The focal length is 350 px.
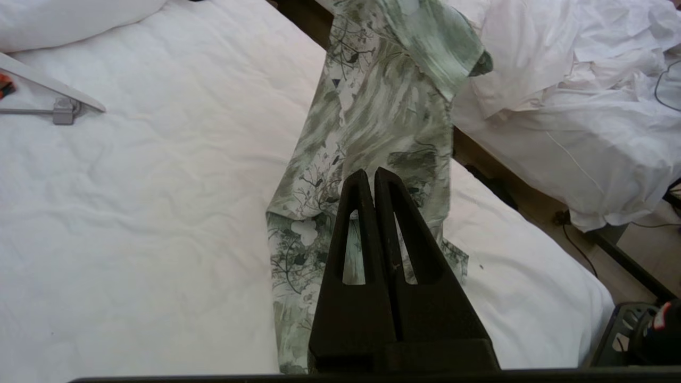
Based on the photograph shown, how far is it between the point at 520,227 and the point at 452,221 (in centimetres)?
12.9

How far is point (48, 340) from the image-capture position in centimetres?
42.0

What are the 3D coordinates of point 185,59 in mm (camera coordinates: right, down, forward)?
(-346, -304, 770)

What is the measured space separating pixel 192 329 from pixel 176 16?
0.77m

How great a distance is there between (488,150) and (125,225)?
1076 mm

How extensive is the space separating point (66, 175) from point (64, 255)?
0.15 m

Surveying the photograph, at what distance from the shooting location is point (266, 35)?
2.870 ft

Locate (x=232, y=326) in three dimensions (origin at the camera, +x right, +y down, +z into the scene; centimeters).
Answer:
(-14.5, 17.5, 46.1)

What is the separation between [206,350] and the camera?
1.441 feet

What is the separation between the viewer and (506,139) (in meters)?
1.10

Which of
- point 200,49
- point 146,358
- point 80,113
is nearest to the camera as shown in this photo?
point 146,358

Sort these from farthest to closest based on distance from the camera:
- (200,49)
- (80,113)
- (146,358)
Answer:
1. (200,49)
2. (80,113)
3. (146,358)

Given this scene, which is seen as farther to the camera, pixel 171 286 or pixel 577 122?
pixel 577 122

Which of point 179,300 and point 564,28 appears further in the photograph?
point 564,28

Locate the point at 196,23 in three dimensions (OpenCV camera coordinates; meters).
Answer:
(-0.359, -0.428, 0.853)

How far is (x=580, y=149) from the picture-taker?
0.94 meters

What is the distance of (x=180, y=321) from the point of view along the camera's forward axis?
0.46m

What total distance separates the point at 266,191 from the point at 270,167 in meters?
0.05

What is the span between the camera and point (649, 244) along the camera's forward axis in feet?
4.55

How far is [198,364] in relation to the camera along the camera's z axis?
42.8 cm

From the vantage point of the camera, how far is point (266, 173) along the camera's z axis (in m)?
0.60

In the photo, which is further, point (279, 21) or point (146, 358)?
point (279, 21)

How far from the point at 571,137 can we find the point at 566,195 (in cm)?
18.9
